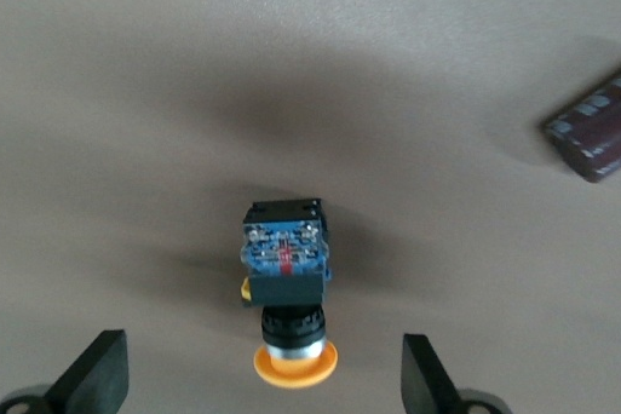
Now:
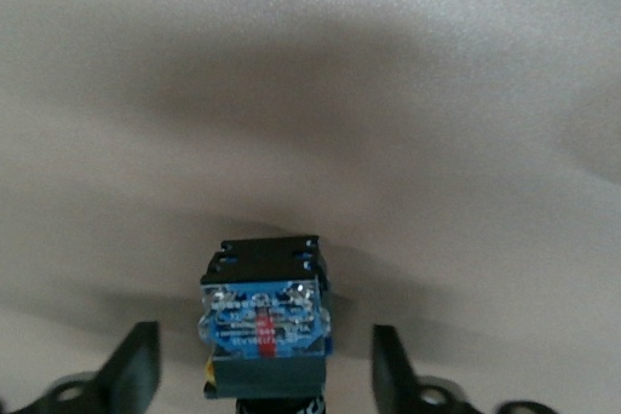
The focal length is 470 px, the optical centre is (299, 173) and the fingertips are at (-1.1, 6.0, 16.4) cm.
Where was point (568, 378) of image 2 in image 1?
[501, 307]
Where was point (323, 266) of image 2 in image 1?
[324, 216]
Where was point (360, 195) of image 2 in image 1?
[348, 169]
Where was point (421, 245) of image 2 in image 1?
[392, 205]
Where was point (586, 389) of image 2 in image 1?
[514, 315]
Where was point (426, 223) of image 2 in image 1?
[395, 189]
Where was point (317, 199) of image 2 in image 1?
[319, 172]
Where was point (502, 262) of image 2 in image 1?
[450, 217]
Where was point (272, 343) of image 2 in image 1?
[289, 265]
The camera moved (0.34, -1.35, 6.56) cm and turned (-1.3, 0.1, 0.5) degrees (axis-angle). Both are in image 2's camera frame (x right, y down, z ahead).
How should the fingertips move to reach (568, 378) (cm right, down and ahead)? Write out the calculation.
Match in image 1: (501, 307)
Lens distortion: small
With the camera's turn undone = (501, 307) rotated by (1.3, -0.1, -0.5) degrees = (500, 294)
Parallax in y = 294 - 378 = -84 px
Pixels from centre = 294 - 173 = 121 px
Depth = (focal length * move down - pixels from centre * move ahead) / parallax = (470 * (-1.35) - 121 * 6.56) / (-84) = (-634.5 - 793.76) / (-84) = -1428.26 / (-84) = 17.0 cm
Right of the camera = (x - centre x) * depth / focal length = (568 - 299) * 17.0 / 470 = 9.7 cm
Down from the camera = (y - centre y) * depth / focal length = (378 - 173) * 17.0 / 470 = 7.4 cm
Offset = (right, down, depth) - fingertips = (9.7, 7.4, 17.0) - (-1.1, 6.0, 16.4) = (10.8, 1.4, 0.6) cm
Between the fingers? no
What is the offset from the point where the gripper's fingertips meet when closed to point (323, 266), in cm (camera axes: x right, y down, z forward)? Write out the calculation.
Match in image 1: (324, 216)
Lens distortion: small
With the camera's turn undone = (324, 216) rotated by (1.3, -0.1, -0.5) degrees = (323, 205)
Parallax in y = 205 - 266 = -61 px
Pixels from centre = 205 - 173 = 32 px
Depth = (focal length * move down - pixels from centre * move ahead) / parallax = (470 * (-1.35) - 32 * 6.56) / (-61) = (-634.5 - 209.92) / (-61) = -844.42 / (-61) = 13.8 cm
Right of the camera = (x - centre x) * depth / focal length = (323 - 299) * 13.8 / 470 = 0.7 cm
Down from the camera = (y - centre y) * depth / focal length = (266 - 173) * 13.8 / 470 = 2.7 cm
Offset = (right, down, depth) - fingertips = (0.7, 2.7, 13.8) - (-1.1, 6.0, 16.4) = (1.8, -3.3, -2.6) cm
Between the fingers? no
